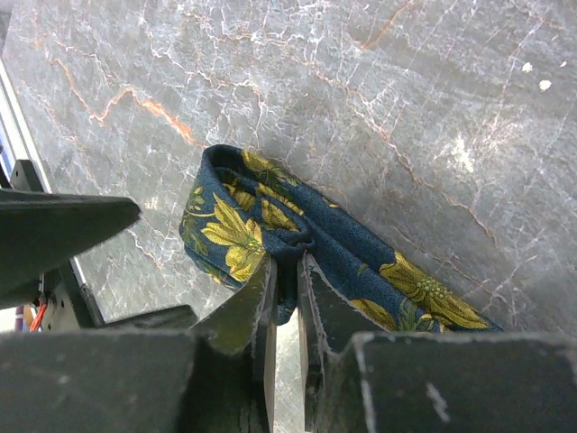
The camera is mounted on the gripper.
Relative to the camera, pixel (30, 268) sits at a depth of 15.3 centimeters.
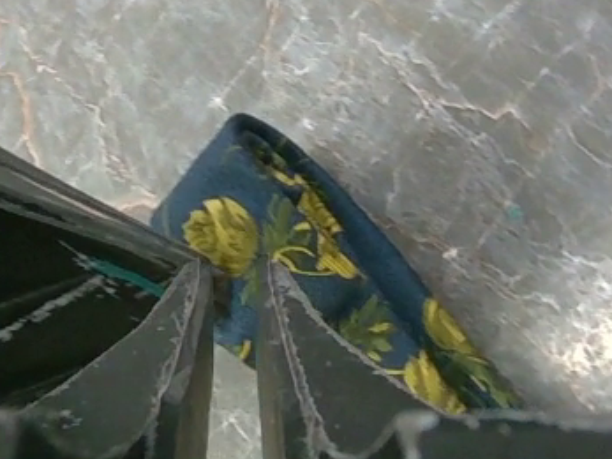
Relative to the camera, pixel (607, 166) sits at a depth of 18.0 centimeters.
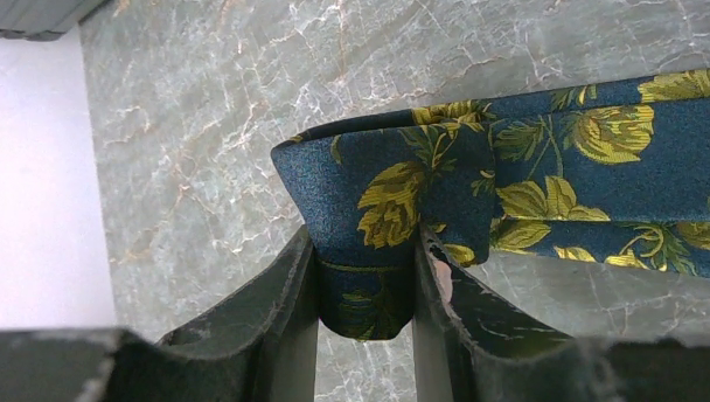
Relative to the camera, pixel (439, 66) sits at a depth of 19.6 centimeters.
